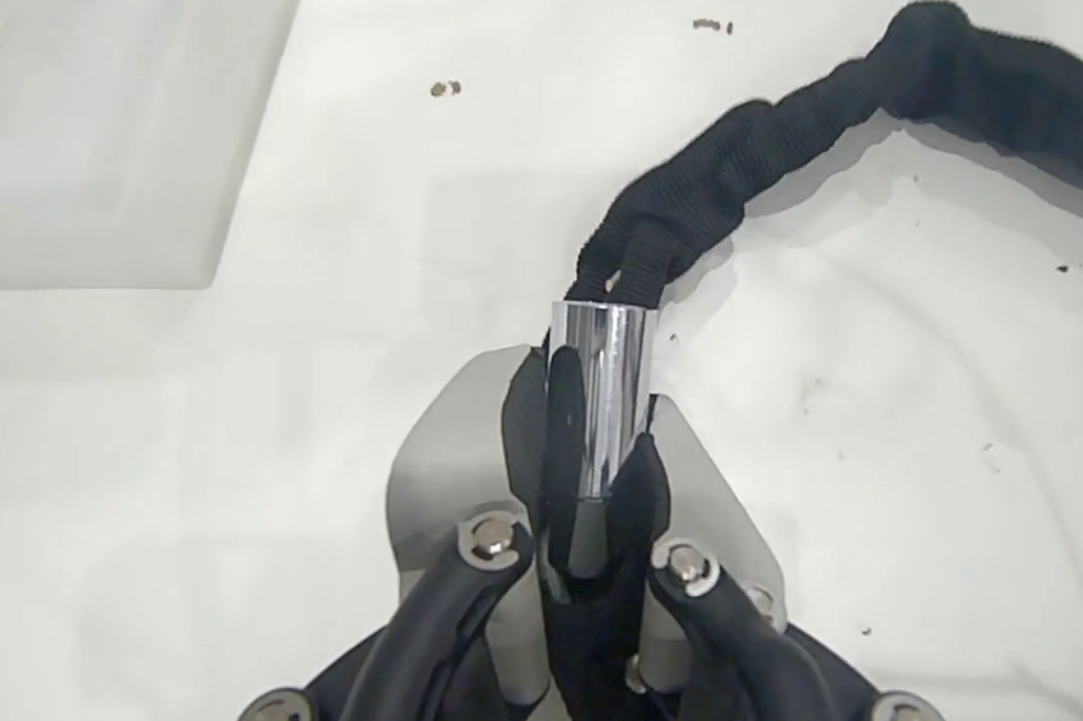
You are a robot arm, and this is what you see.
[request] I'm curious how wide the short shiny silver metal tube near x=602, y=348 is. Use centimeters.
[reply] approximately 1.6 cm
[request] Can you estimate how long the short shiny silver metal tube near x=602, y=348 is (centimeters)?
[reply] approximately 5.1 cm
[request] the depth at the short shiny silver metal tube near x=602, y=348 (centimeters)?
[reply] approximately 11.4 cm
